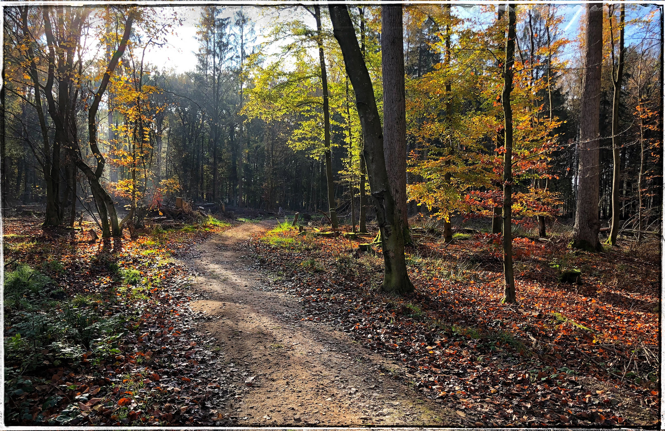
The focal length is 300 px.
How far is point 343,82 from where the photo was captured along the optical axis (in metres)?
14.2

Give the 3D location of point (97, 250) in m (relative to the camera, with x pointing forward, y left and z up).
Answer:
(9.25, 7.32, -1.09)

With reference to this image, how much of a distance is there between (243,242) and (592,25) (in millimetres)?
15344

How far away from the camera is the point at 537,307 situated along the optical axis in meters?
6.27

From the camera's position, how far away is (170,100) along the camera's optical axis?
33250 millimetres

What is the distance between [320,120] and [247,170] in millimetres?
24610

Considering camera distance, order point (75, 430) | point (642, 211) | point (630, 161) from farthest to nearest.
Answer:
point (630, 161)
point (642, 211)
point (75, 430)

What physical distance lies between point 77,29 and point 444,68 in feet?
39.6

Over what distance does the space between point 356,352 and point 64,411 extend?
3.16 m

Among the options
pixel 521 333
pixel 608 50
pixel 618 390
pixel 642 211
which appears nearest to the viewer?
pixel 618 390

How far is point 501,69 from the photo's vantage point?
244 inches

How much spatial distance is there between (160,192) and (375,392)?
1572 centimetres

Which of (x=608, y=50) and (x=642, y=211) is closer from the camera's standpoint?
(x=642, y=211)

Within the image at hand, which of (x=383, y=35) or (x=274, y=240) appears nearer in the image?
(x=383, y=35)

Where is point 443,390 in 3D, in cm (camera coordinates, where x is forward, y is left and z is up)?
(340, -127, -201)

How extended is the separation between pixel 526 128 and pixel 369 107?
26.9 feet

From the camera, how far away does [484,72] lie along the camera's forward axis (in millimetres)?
10766

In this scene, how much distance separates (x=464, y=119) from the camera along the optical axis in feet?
38.1

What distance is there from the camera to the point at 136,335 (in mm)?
4312

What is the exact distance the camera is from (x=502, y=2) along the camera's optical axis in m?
4.38

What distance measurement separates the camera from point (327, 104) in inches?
564

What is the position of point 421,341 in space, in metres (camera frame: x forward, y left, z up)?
(4.56, -1.36, -1.93)

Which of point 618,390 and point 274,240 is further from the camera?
point 274,240
